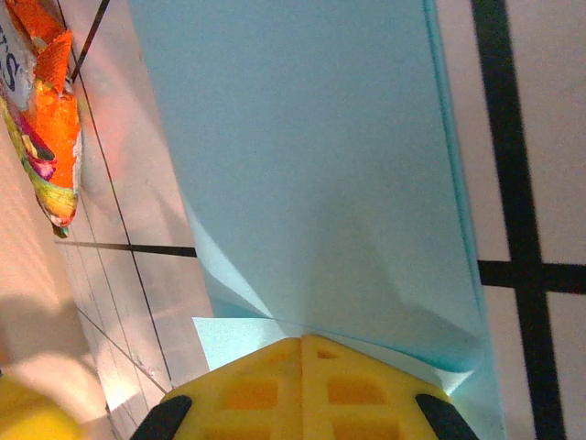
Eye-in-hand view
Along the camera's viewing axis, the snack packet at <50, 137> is 197 millimetres out.
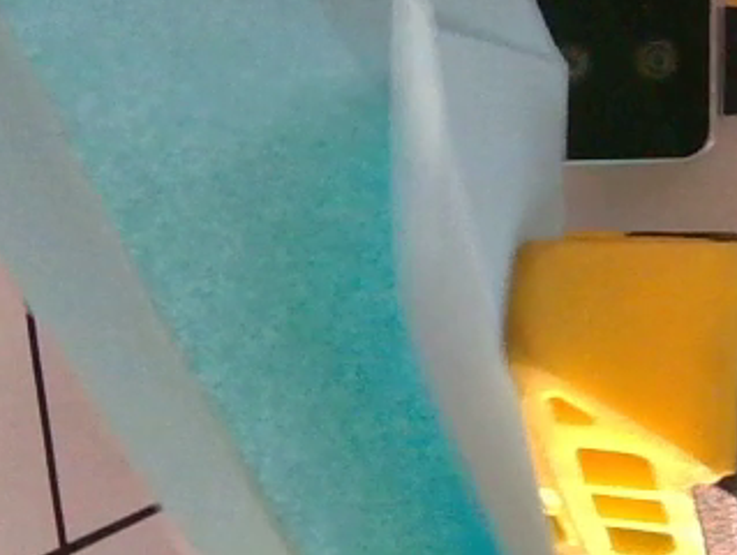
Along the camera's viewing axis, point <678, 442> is 109 millimetres out.
